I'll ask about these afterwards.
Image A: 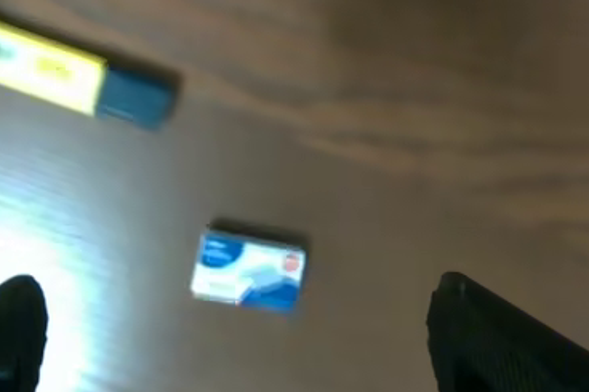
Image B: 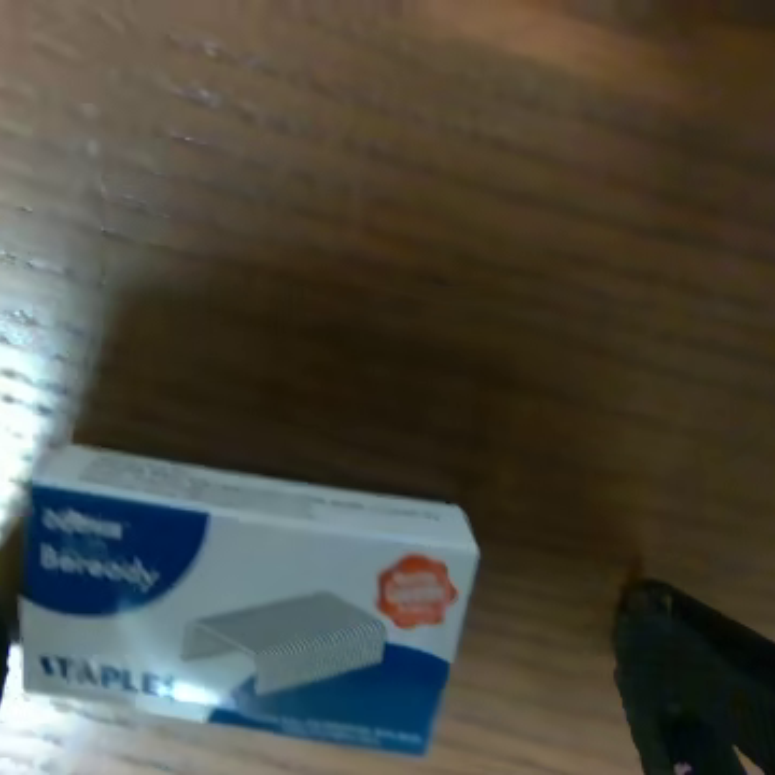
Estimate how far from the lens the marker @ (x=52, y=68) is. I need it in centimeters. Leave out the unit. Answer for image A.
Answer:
24.4
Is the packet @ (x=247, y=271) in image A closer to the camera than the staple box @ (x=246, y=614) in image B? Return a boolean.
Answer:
False
